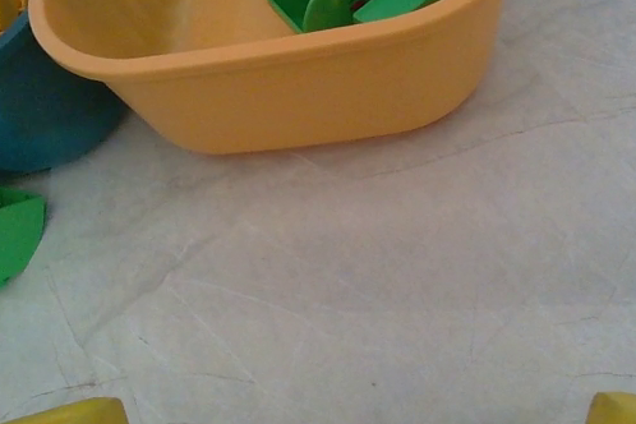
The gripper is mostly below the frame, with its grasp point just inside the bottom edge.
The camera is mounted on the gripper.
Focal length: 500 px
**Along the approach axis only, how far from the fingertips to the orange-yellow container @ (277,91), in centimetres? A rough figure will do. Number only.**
9

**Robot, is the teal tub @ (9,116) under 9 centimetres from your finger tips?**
no

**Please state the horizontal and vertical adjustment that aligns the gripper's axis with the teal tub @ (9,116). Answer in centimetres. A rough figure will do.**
left 13, up 3

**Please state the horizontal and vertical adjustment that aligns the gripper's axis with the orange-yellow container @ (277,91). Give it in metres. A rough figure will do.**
left 0.02, up 0.04

